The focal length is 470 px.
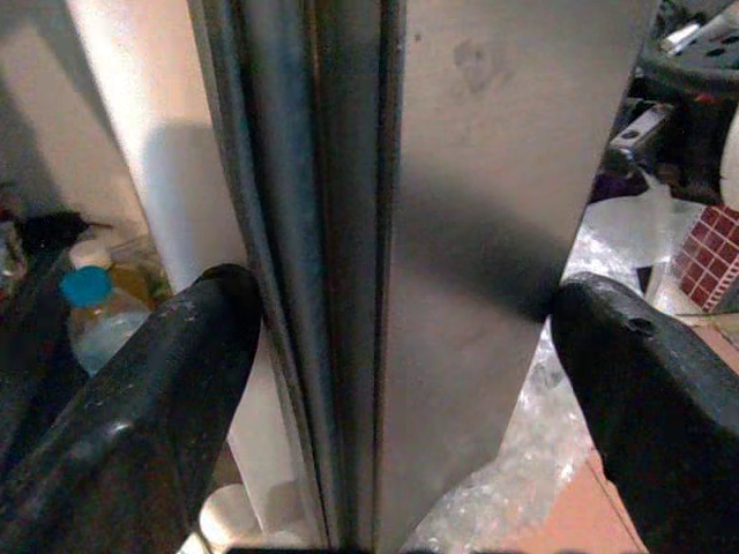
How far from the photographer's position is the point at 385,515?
0.122 m

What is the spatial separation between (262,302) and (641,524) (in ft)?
0.235

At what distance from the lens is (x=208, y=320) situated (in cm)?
8.0

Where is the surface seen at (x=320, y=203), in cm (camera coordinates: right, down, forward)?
(-0.8, -1.1, 7.3)

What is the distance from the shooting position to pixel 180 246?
0.095m

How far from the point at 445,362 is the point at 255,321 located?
0.130 feet

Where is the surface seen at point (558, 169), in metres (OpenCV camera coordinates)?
(0.033, -0.019, 0.083)

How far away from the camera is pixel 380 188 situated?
6.8cm

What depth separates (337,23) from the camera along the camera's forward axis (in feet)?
0.196

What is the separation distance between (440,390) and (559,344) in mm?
30

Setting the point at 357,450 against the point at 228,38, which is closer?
the point at 228,38

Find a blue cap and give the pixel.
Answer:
(86,285)

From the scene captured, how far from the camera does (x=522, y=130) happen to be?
7.5 centimetres

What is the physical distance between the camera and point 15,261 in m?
0.478

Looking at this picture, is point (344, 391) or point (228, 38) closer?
point (228, 38)

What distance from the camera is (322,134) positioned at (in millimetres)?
68

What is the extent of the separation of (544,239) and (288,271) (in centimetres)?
4.8
